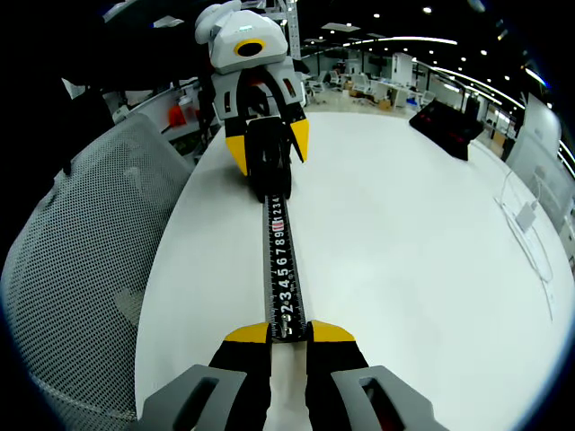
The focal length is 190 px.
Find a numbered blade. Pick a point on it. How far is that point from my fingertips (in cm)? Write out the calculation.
Where the fingertips would meet: at (295, 315), depth ≈ 12.5 cm
Numbered blade: at (284, 303), depth ≈ 12.6 cm
Ahead = object depth − fingertip depth = 12.6 − 12.5 = 0.1 cm
Right of the fingertips ≈ -0.8 cm
Down from the fingertips ≈ -0.9 cm
Total distance = √(ahead² + right² + down²) = √(0.1² + (-0.8)² + (-0.9)²) = 1.2 cm
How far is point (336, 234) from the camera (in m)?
0.179
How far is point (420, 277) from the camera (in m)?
0.139
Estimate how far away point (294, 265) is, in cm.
14.8
